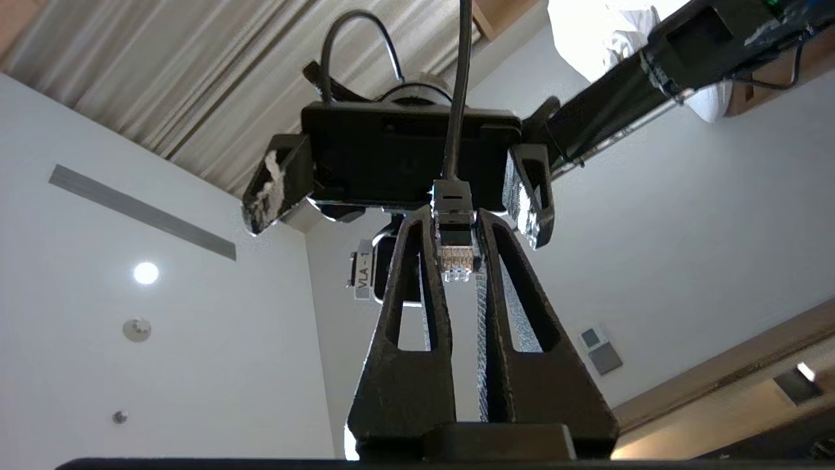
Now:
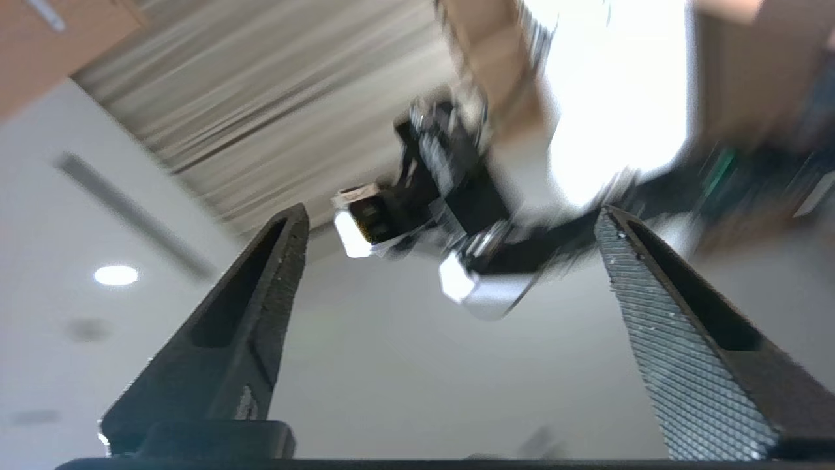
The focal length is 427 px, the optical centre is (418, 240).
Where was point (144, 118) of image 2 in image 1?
[117, 109]
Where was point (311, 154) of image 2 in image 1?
[296, 100]
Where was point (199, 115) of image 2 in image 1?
[170, 89]
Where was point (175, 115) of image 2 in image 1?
[146, 96]
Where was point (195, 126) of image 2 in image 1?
[170, 103]
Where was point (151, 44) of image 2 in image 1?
[92, 25]
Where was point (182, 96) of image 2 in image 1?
[145, 75]
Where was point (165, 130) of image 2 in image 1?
[142, 115]
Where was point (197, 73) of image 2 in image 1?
[151, 44]
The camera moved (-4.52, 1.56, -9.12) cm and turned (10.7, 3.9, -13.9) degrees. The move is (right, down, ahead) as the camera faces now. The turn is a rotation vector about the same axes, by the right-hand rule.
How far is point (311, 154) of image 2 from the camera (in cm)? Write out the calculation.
In image 1: (296, 100)
Lens distortion: small
Corrected for the turn = (296, 100) rotated by (-10.7, -3.9, 13.9) degrees = (298, 154)
Shift in x = 298 − 311 = -13 px
Pixels from centre = 298 − 418 = -120 px
Depth = (focal length × move right − pixels from centre × move ahead) ÷ shift = (427 × (-4.52) − (-120) × (-9.12)) ÷ (-13) = (-1930.04 − 1094.4) ÷ (-13) = -3024.44 ÷ (-13) = 232.6 cm
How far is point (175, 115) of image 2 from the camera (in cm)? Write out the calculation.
In image 1: (146, 96)
Lens distortion: small
Corrected for the turn = (146, 96) rotated by (-10.7, -3.9, 13.9) degrees = (154, 113)
Shift in x = 154 − 175 = -21 px
Pixels from centre = 154 − 418 = -264 px
Depth = (focal length × move right − pixels from centre × move ahead) ÷ shift = (427 × (-4.52) − (-264) × (-9.12)) ÷ (-21) = (-1930.04 − 2407.68) ÷ (-21) = -4337.72 ÷ (-21) = 206.6 cm
